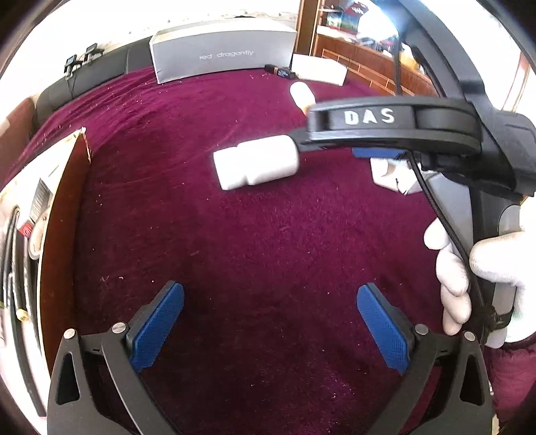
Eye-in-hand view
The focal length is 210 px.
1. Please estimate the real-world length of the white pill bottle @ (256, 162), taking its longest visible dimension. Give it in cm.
around 6.1 cm
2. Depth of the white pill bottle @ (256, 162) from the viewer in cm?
around 13.7 cm
